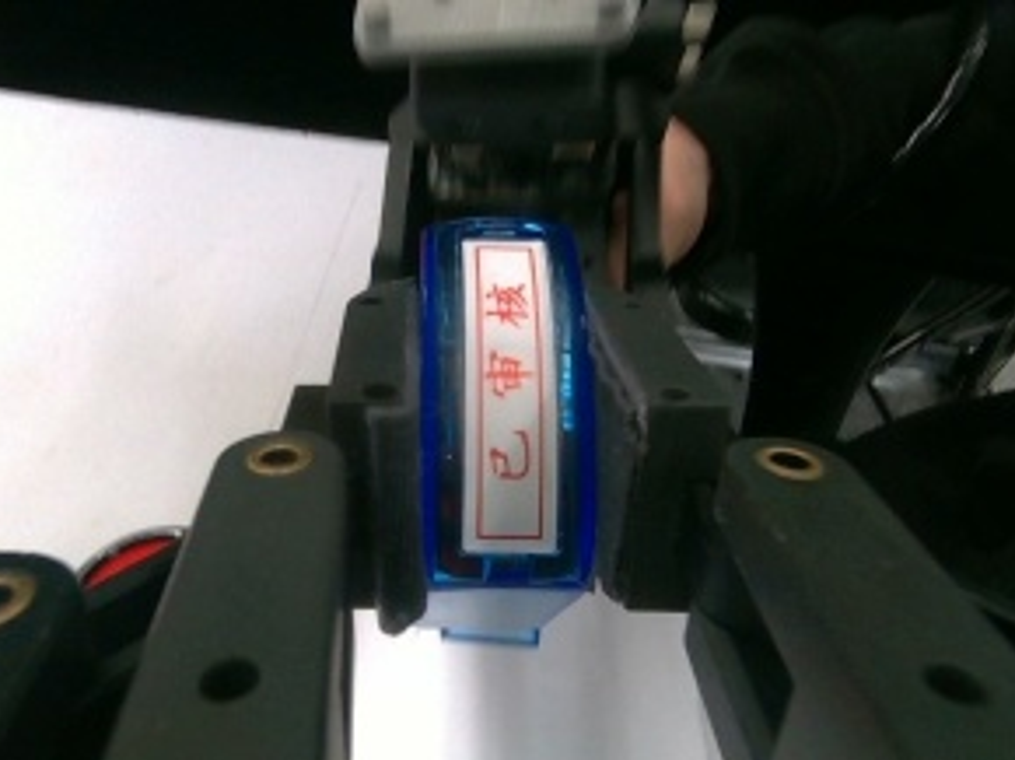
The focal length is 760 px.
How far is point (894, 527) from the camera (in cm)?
6.9
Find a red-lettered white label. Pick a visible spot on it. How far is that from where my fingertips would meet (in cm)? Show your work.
Where the fingertips would meet: at (474, 387), depth: about 10.8 cm
Red-lettered white label: at (509, 471), depth: about 9.9 cm
Ahead = object depth - fingertip depth = 9.9 - 10.8 = -0.9 cm
Right of the fingertips: about 0.4 cm
Down from the fingertips: about 1.1 cm
Total distance = sqrt(ahead^2 + right^2 + down^2) = sqrt((-0.9)^2 + 0.4^2 + 1.1^2) = 1.5 cm
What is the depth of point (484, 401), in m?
0.100
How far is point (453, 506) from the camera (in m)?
0.100
